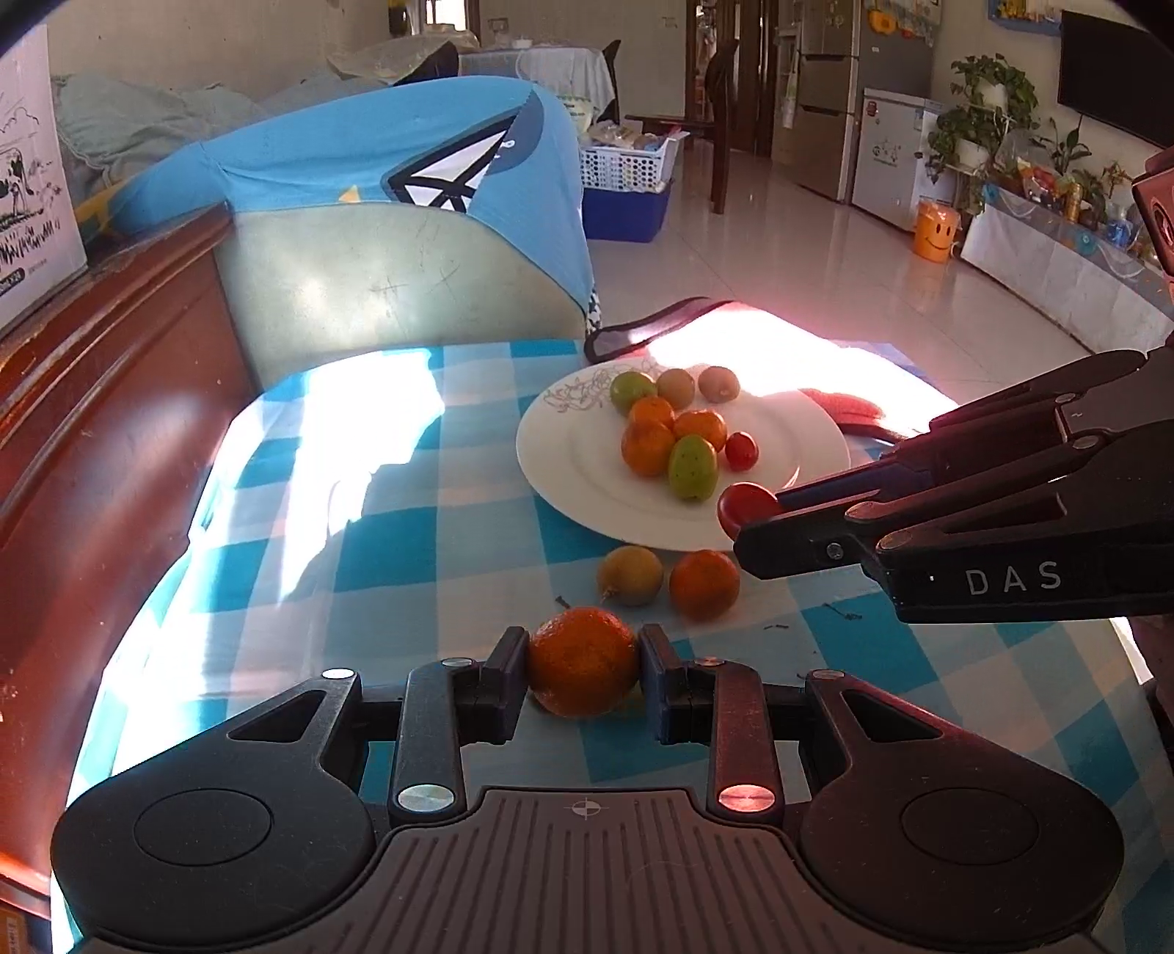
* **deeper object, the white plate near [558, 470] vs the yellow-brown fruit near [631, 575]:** The white plate.
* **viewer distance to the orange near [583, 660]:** 13 centimetres.
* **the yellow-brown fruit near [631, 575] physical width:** 3 centimetres.
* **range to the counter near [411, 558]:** 28 centimetres.
